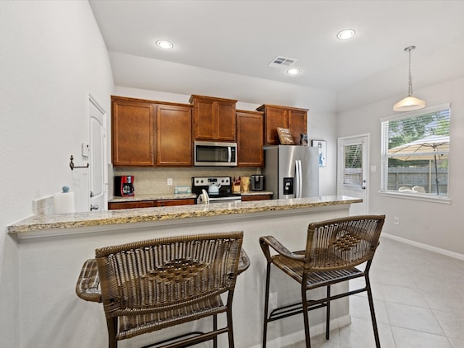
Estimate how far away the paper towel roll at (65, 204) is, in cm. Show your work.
Edges: (63, 192), (63, 213)
Actual span ≈ 13.1 cm
Apparent span = 213 - 192 = 21 px
Focal length ≈ 230 px
Depth = focal length · actual span / apparent span = 230 · 13.1 / 21 = 143.5 cm
